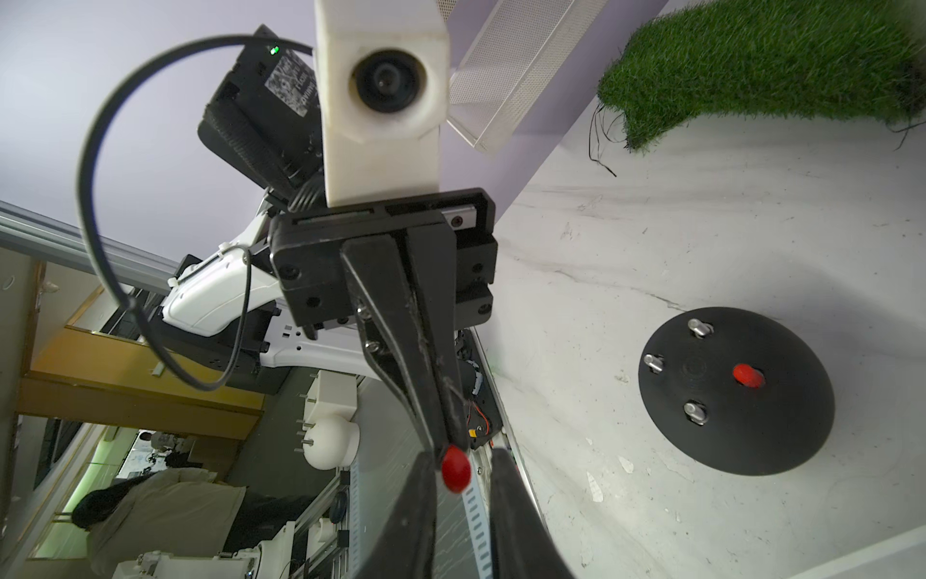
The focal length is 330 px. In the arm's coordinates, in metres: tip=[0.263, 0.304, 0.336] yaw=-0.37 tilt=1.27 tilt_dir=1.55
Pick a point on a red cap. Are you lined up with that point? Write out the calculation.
Red cap: at (748, 376)
Spot straight below the gripper: (459, 467)
Gap right in the image ≈ 0.056 m
Gap up in the image ≈ 0.066 m
Image right, in the arm's axes = (cos(yaw), sin(yaw)) = (cos(-0.37), sin(-0.37)) = (0.932, -0.362)
Image up, in the arm's axes = (-sin(yaw), cos(yaw)) = (0.362, 0.932)
Move = gap right × image right + gap up × image up = 0.056 × (0.932, -0.362) + 0.066 × (0.362, 0.932) = (0.076, 0.041) m
Target = tip + move = (0.263, 0.304) + (0.076, 0.041) = (0.339, 0.345) m
Distance to move = √(0.076² + 0.041²) = 0.086 m
Lined up (within 0.02 m)? 0.086 ≥ 0.02, so no
